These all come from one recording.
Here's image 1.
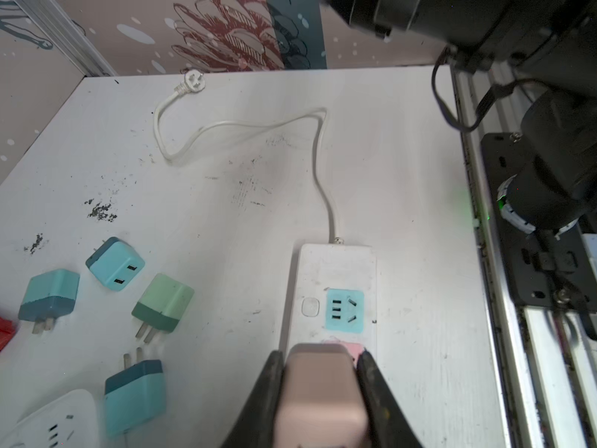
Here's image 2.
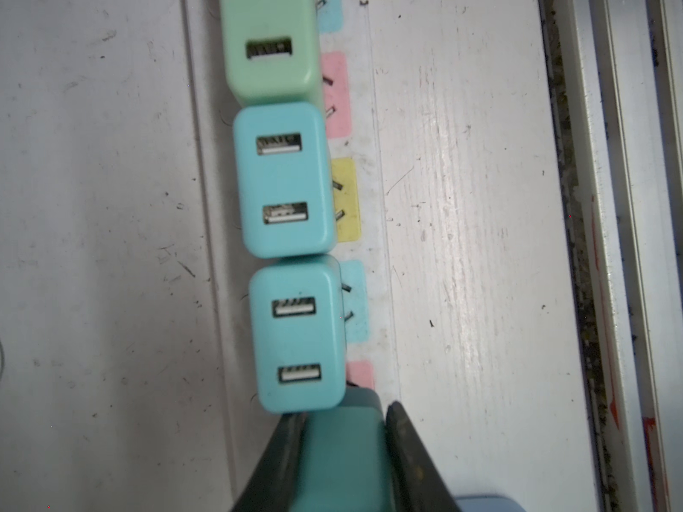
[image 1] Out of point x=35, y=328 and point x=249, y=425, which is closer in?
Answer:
point x=249, y=425
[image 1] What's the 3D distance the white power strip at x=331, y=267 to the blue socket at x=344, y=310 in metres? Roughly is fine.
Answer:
0.04
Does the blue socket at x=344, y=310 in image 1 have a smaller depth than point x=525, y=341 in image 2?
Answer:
No.
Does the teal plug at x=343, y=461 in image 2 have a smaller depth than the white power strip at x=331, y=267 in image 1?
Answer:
Yes.
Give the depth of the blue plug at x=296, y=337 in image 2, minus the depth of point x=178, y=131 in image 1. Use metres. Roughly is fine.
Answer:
-0.34
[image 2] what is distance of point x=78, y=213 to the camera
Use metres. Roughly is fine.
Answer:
0.15
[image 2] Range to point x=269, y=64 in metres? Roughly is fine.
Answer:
0.08
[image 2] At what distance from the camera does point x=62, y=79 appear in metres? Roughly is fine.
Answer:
0.15
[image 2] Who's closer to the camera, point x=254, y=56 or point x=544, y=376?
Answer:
point x=254, y=56
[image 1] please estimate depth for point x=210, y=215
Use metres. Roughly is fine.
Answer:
0.34
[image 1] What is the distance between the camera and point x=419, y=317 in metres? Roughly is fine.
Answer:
0.24
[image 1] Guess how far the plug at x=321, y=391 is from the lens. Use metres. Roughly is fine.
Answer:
0.07
